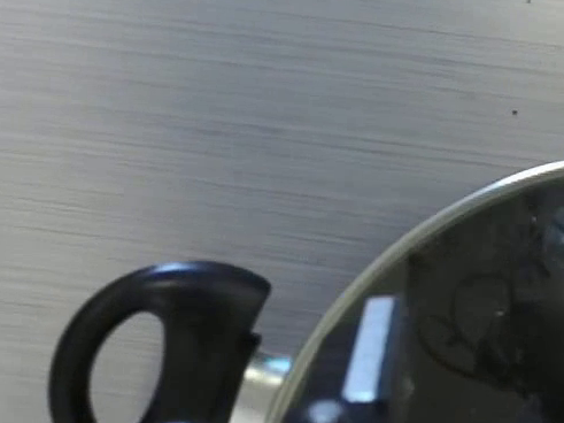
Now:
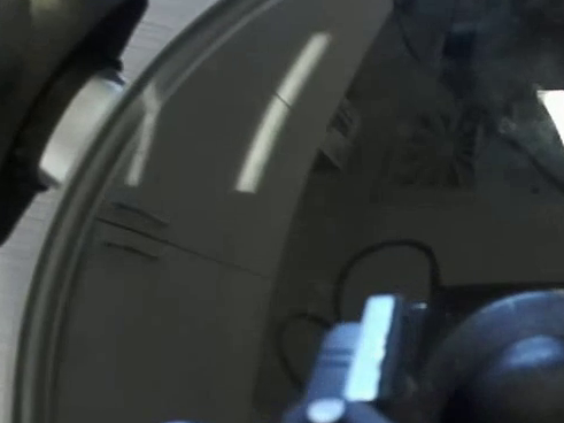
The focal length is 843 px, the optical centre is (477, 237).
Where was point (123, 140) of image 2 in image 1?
hidden
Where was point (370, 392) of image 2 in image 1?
on the gripper
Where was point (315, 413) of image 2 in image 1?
on the gripper
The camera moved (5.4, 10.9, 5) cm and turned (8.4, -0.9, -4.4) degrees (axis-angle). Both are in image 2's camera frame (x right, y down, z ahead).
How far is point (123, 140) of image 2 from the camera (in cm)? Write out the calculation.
In image 1: hidden, so can't triangulate
Depth by eye ~ 20.4 cm
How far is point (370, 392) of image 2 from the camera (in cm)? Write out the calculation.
In image 1: it moves with the camera, so can't triangulate
Depth by eye ~ 12.3 cm
